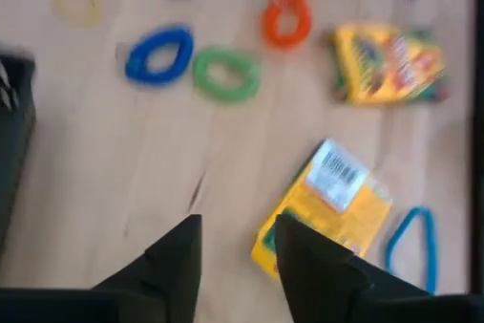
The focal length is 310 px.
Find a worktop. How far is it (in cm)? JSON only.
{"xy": [119, 182], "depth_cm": 20.9}
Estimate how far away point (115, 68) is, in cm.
22.8
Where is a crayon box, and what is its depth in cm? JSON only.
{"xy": [321, 218], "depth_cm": 22.0}
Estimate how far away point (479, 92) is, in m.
0.297
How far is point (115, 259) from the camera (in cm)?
19.6
